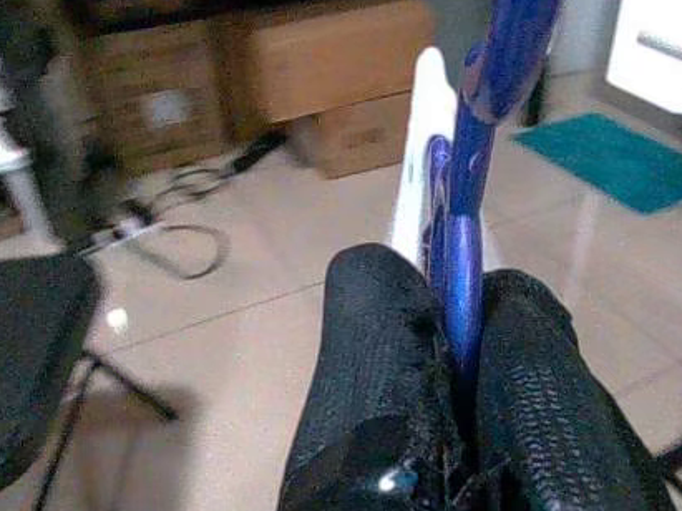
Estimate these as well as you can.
**What's the distance to pixel x=516, y=30 from the camera position?
[1] 28cm
[2] 10cm
[3] 6cm
[4] 17cm**
[3]

**Range to pixel x=523, y=400?
[1] 2cm
[2] 3cm
[3] 6cm
[4] 4cm**
[3]

**Looking at this photo, what's the depth of pixel x=445, y=299?
[1] 8cm
[2] 4cm
[3] 17cm
[4] 2cm**
[1]

**How far off is pixel x=445, y=299 from pixel x=435, y=347? Roughly is fine.**
1cm

**At what distance from the camera does pixel x=538, y=359 appear?
[1] 7cm
[2] 4cm**
[1]

